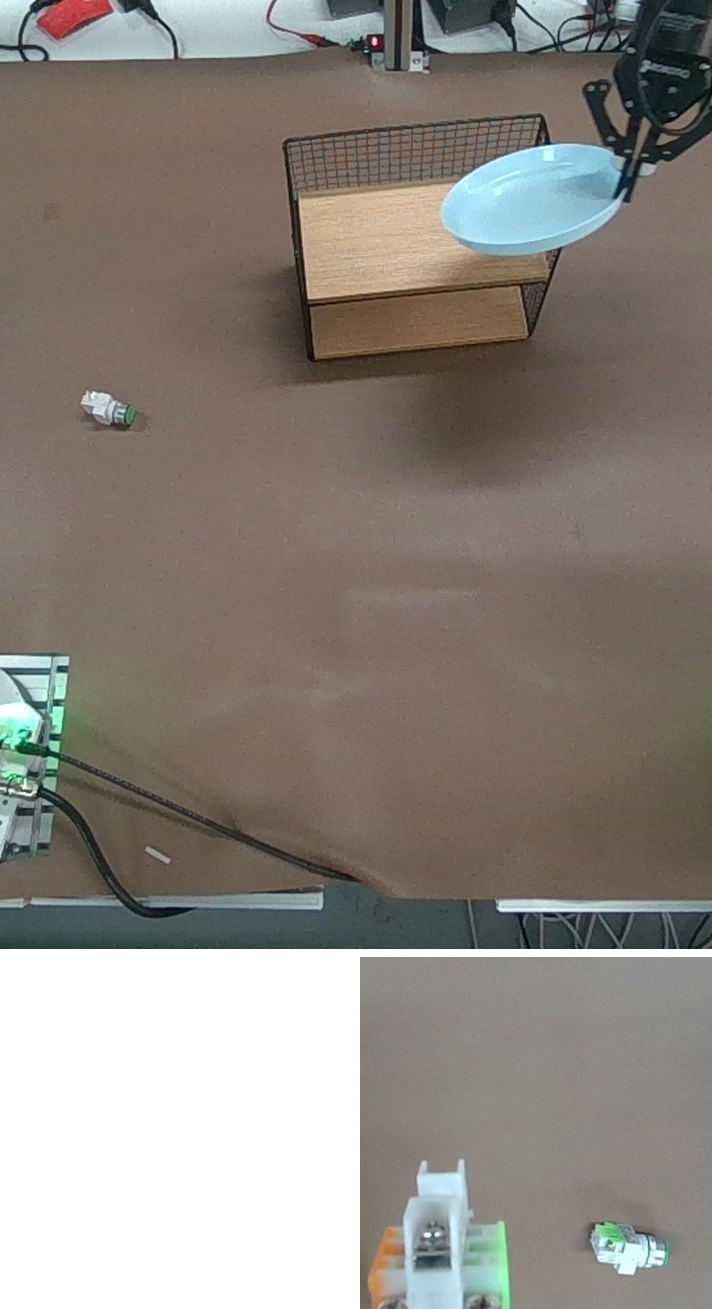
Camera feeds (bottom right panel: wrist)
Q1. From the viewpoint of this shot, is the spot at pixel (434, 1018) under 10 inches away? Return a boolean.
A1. false

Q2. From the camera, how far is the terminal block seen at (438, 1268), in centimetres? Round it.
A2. around 12 centimetres

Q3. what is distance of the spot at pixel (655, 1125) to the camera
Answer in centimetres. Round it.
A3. around 51 centimetres

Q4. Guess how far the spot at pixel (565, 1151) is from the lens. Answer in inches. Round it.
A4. around 20 inches

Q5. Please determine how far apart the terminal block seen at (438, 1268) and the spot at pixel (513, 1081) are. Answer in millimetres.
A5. around 370 millimetres

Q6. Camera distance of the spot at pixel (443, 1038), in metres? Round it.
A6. around 0.47 metres

